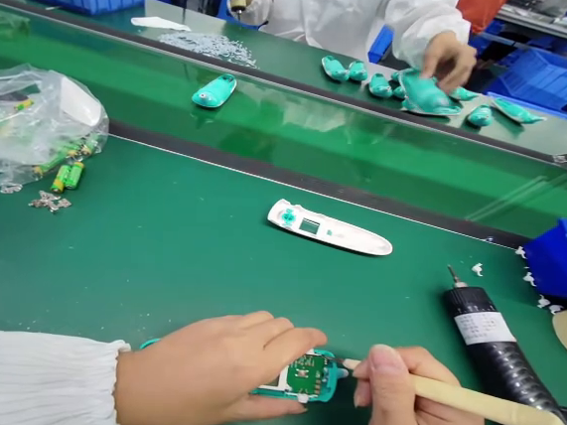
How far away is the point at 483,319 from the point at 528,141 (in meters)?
0.77

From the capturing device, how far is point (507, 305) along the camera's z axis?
13.51 inches

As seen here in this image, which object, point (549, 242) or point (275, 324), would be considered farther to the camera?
point (549, 242)

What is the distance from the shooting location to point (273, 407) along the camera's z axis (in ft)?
0.61

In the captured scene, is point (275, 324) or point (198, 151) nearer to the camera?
point (275, 324)

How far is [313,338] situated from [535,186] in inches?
28.11

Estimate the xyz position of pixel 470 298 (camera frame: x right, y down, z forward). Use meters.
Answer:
(0.165, 0.104, 0.300)

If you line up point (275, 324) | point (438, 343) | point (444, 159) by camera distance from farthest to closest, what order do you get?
point (444, 159), point (438, 343), point (275, 324)

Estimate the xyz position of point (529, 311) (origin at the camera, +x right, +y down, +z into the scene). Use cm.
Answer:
(24.9, 13.6, 35.0)

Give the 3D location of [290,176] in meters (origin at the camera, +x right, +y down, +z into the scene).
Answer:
(0.005, -0.058, 0.387)

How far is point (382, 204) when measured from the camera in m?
0.40

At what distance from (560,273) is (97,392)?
17.11 inches

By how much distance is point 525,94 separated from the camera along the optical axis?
274.0cm

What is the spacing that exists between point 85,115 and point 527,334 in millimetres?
515

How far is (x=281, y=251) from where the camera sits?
0.31 meters

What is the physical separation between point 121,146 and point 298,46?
797 millimetres

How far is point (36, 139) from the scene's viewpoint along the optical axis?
0.814 feet

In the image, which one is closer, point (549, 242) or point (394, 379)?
point (394, 379)

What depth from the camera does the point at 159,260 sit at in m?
0.26

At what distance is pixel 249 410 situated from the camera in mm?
175

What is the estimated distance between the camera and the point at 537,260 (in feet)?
1.30

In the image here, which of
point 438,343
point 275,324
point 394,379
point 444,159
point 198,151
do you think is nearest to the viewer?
point 394,379

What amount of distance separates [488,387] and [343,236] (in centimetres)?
19.5
